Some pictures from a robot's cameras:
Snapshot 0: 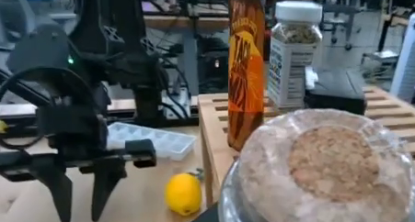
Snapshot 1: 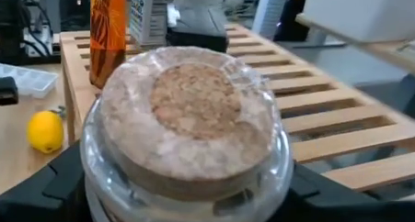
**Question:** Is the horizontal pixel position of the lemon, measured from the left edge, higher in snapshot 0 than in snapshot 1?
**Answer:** yes

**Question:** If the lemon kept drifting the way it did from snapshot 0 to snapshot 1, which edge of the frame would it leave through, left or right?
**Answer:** left

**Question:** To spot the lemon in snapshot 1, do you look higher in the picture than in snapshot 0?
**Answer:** yes

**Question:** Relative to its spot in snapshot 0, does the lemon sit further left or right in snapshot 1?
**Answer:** left

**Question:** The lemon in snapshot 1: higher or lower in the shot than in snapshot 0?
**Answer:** higher

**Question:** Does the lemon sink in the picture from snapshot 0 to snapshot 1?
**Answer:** no

